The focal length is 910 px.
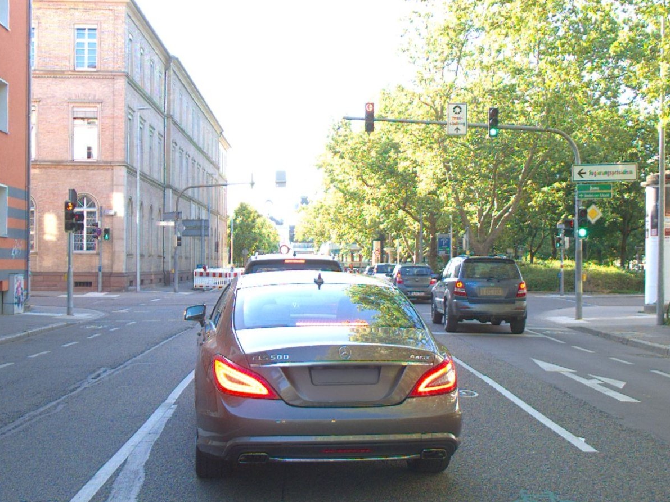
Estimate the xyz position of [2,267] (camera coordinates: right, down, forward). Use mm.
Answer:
(-9128, 422, 24841)

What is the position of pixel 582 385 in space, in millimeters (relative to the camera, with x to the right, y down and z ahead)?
(3262, 1688, 11997)

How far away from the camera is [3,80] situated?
2489cm

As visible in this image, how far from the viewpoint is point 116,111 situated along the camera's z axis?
4405 cm

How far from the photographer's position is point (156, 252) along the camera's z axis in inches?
2103

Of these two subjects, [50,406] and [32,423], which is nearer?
[32,423]

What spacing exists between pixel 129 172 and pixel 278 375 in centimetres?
4083

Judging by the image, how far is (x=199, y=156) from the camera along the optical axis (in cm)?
7168

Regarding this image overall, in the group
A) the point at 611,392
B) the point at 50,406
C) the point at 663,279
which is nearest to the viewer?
the point at 50,406

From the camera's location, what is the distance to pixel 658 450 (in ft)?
25.3

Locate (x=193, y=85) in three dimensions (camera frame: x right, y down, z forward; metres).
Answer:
(-10.00, -11.17, 64.20)

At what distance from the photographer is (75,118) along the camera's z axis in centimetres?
4421

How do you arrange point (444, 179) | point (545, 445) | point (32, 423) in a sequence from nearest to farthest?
point (545, 445), point (32, 423), point (444, 179)

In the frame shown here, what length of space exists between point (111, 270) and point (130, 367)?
103 ft

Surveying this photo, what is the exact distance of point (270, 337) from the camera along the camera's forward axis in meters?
5.75

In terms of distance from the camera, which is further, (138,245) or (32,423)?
(138,245)

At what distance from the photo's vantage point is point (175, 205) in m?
58.8

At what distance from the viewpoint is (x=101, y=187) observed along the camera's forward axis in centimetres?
4403

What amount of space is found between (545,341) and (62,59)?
32.4 m

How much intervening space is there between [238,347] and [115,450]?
7.75 ft

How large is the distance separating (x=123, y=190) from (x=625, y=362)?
32973 mm

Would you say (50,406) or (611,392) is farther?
(611,392)

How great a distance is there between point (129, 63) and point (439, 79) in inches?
644
